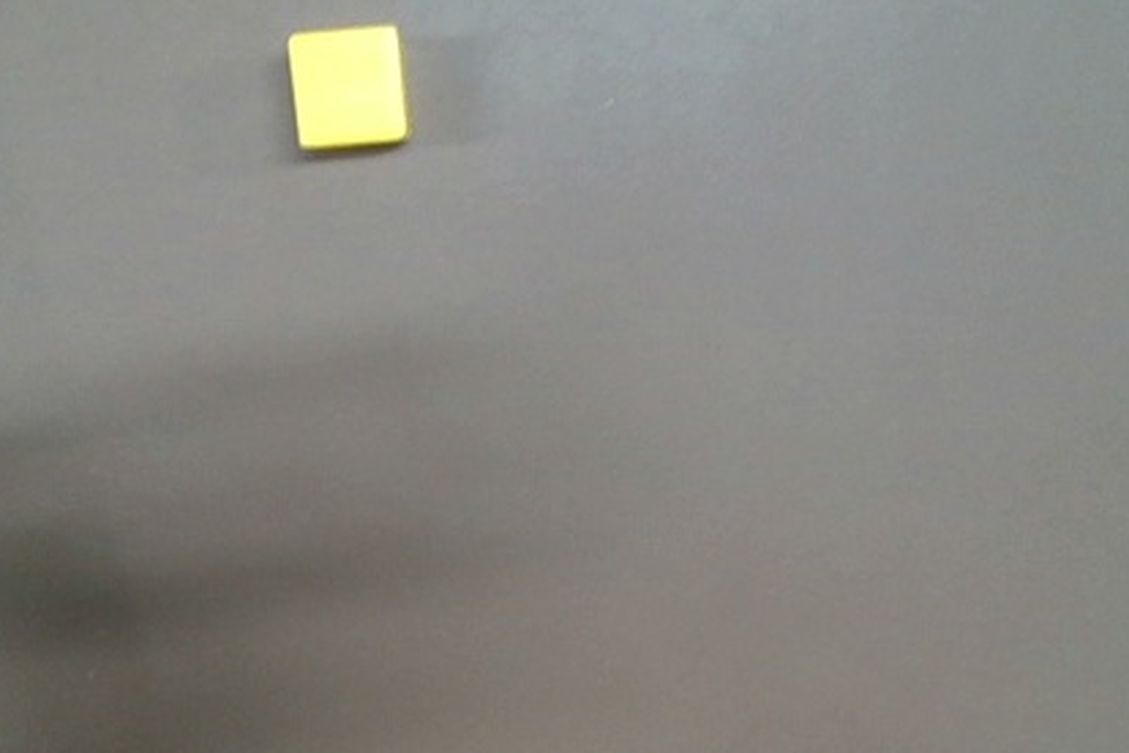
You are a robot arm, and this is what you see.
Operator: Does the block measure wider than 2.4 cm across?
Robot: Yep.
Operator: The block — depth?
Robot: Around 49.5 cm.
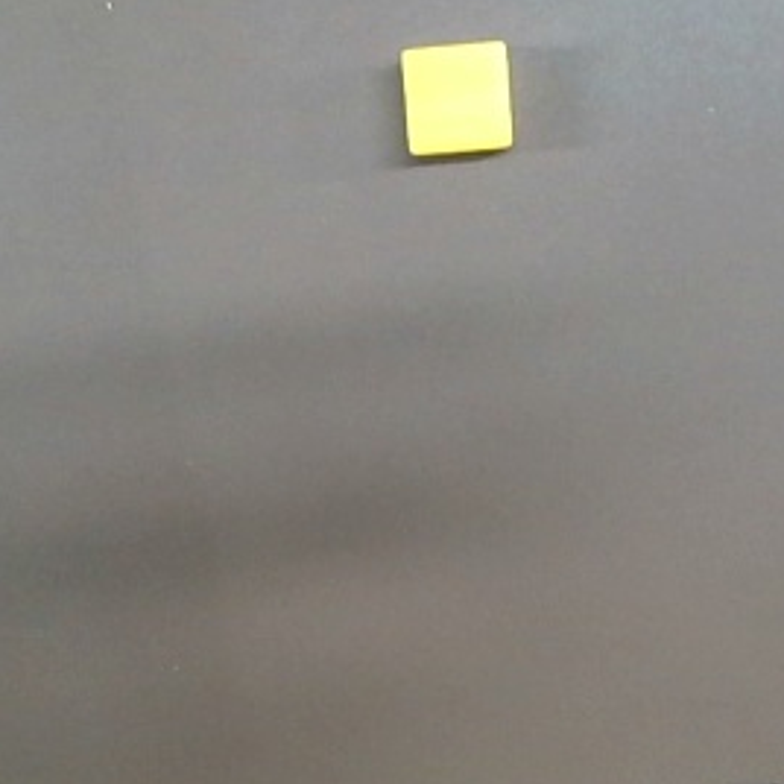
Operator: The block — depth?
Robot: Around 54.8 cm.
